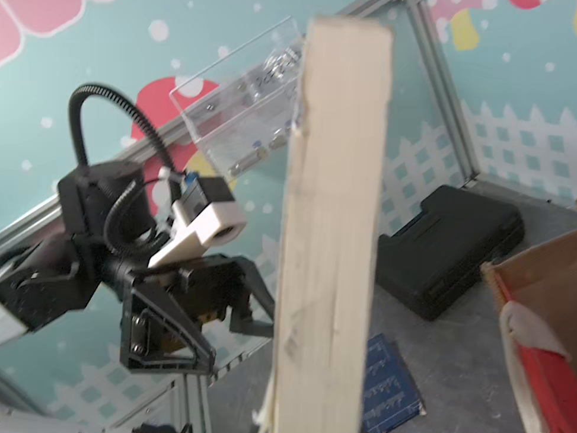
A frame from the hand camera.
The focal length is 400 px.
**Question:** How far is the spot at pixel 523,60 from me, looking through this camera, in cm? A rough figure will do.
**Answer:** Its depth is about 64 centimeters.

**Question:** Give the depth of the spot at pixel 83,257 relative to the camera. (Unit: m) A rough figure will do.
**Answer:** The depth is 0.38 meters.

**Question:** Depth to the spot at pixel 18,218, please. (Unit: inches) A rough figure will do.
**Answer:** It's roughly 28 inches from the lens.

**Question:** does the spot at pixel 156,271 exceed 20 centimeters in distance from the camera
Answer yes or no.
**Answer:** Yes.

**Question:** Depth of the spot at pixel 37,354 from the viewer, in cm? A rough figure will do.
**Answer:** It's 79 centimeters away.

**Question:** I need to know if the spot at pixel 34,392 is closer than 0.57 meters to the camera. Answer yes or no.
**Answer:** No.

